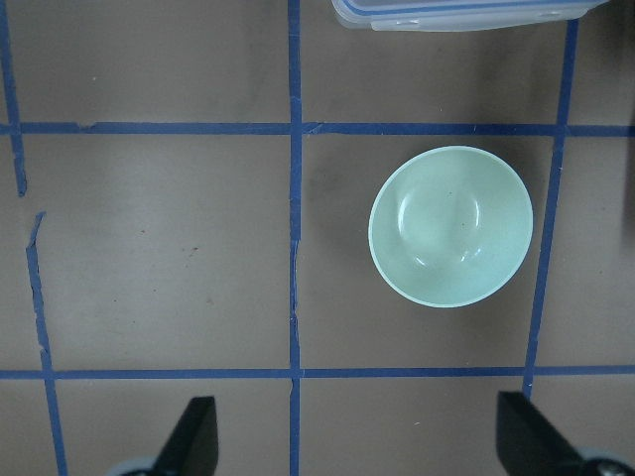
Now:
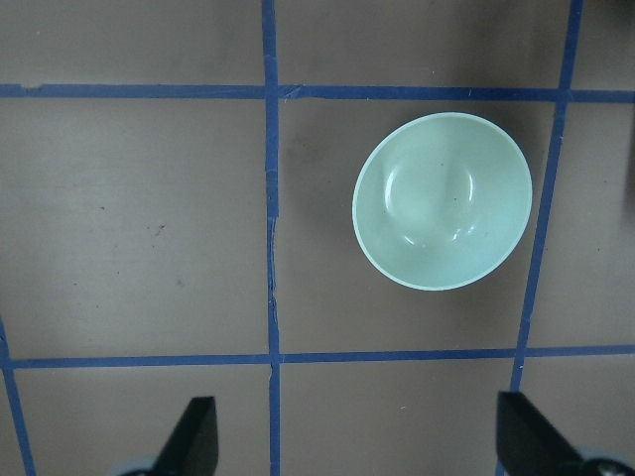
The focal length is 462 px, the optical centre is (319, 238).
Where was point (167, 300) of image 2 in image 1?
[197, 317]
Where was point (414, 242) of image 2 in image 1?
[425, 263]
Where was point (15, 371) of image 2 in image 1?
[56, 381]
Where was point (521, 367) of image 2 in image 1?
[530, 385]
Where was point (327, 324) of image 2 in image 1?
[345, 341]
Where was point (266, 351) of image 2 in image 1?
[288, 366]
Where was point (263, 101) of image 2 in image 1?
[288, 137]
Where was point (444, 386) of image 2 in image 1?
[457, 402]
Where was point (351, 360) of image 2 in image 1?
[367, 376]
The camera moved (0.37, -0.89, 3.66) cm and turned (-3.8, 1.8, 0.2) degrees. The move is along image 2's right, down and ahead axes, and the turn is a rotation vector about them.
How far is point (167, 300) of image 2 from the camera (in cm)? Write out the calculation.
Match in image 1: (197, 317)
Lens distortion: small
With the camera's turn undone = (197, 317) rotated by (3.8, -1.8, -0.2) degrees = (183, 287)
Disparity in x = 183 - 167 = 16 px
Pixels from centre = 183 - 319 = -136 px
Depth = (focal length * move right - pixels from centre * move ahead) / disparity = (462 * 0.37 - (-136) * 3.66) / 16 = (170.94 - (-497.76)) / 16 = 668.7 / 16 = 41.8 cm
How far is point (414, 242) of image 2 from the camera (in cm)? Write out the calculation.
Match in image 1: (425, 263)
Lens distortion: small
With the camera's turn undone = (425, 263) rotated by (3.8, -1.8, -0.2) degrees = (410, 232)
Disparity in y = 232 - 242 = -10 px
Pixels from centre = 232 - 238 = -6 px
Depth = (focal length * move down - pixels from centre * move ahead) / disparity = (462 * (-0.89) - (-6) * 3.66) / (-10) = (-411.18 - (-21.96)) / (-10) = -389.22 / (-10) = 38.9 cm
